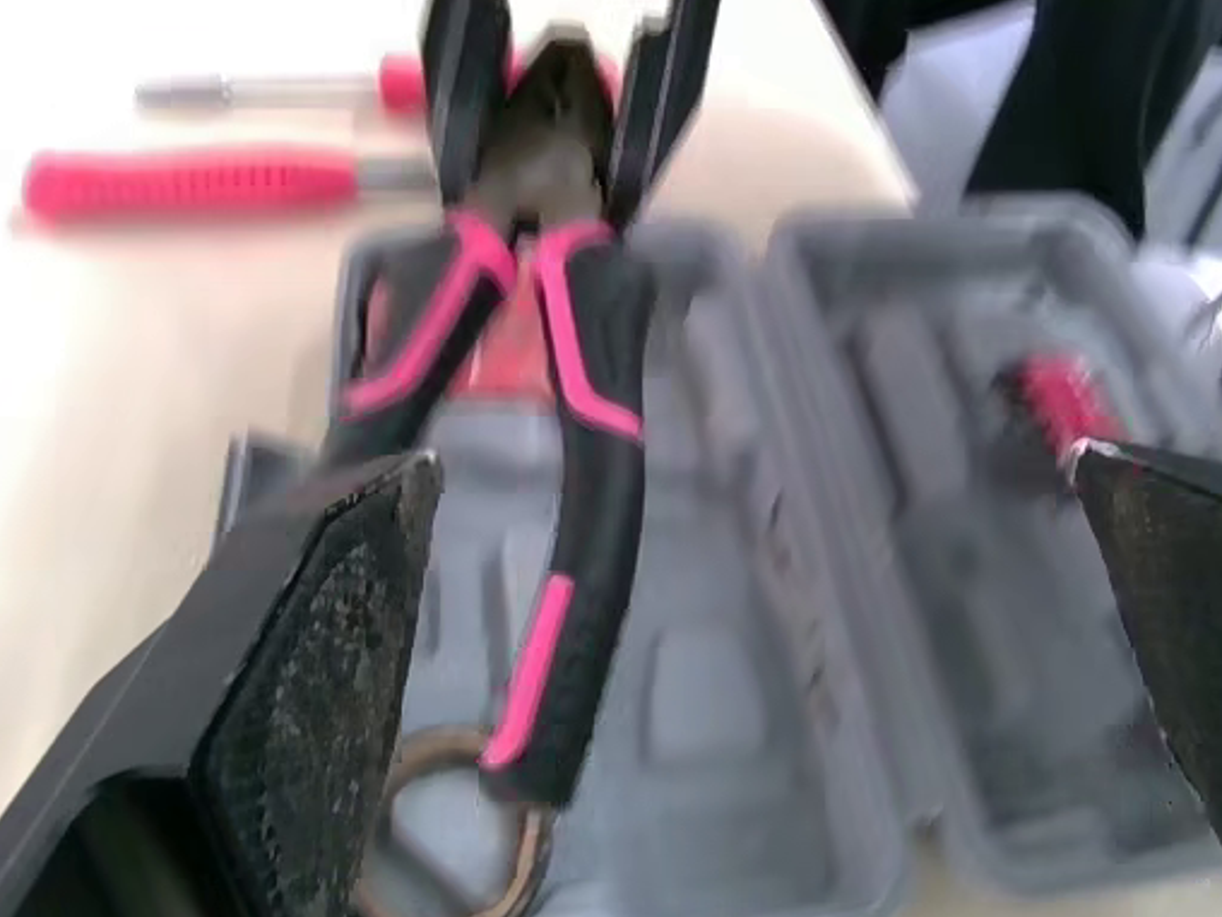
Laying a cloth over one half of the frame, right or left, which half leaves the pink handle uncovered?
Right

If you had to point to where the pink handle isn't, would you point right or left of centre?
Right

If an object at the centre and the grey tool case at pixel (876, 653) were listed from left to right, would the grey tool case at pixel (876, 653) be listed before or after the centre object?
After

